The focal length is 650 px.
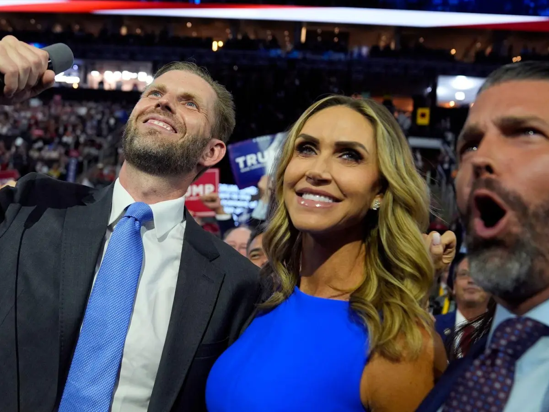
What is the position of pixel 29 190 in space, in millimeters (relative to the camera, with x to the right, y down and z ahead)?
(-701, -44, 1893)

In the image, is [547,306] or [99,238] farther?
[99,238]

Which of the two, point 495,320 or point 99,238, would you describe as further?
point 99,238

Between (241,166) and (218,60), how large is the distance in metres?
11.0

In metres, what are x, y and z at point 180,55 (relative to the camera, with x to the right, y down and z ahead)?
(-2.57, -4.10, 17.83)

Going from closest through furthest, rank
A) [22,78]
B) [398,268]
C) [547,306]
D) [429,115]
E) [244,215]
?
[547,306], [22,78], [398,268], [244,215], [429,115]

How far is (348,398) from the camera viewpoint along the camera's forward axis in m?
1.53

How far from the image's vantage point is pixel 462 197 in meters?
1.06

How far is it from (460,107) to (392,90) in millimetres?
3138

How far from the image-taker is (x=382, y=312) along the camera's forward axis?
1.64 metres

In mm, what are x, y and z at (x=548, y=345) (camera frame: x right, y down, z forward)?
(424, 216, 989)

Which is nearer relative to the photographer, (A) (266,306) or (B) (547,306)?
(B) (547,306)

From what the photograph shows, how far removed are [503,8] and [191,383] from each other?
61.2 ft

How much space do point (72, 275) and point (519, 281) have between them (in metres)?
1.18

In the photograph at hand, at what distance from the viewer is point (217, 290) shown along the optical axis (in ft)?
6.25

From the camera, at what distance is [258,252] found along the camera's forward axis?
3.53 metres

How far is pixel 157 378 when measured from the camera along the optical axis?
1718 millimetres

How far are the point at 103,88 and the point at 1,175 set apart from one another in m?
7.91

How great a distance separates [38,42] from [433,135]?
11.3m

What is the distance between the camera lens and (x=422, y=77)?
18.1 m

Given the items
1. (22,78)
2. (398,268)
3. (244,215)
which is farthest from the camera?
(244,215)

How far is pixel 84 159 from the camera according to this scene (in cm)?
1522

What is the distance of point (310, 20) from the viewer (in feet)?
58.0
